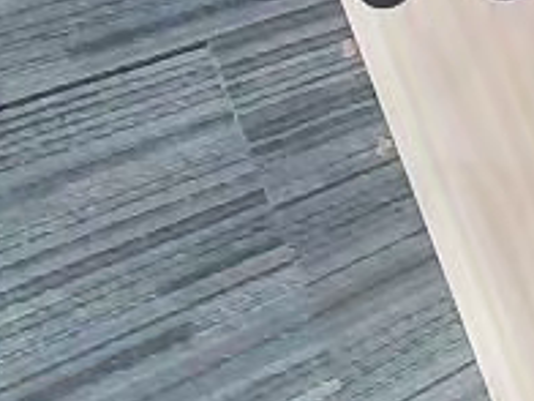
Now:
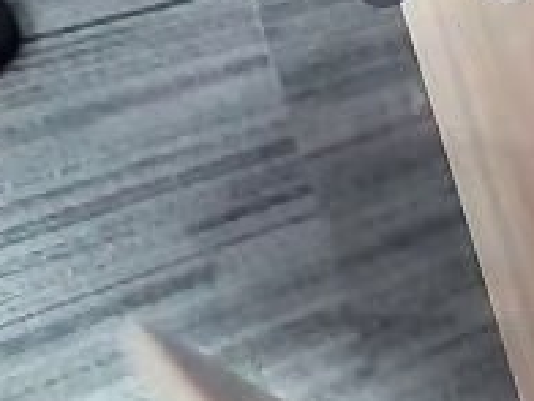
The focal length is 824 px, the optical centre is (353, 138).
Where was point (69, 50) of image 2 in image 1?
[32, 118]
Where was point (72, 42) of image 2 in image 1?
[34, 110]
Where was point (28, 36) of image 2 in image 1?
out of view
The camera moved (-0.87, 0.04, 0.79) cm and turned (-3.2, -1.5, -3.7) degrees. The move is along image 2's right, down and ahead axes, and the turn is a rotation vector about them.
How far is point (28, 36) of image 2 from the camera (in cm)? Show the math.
Same point in image 1: out of view, so can't triangulate
Depth by eye ≈ 55.6 cm
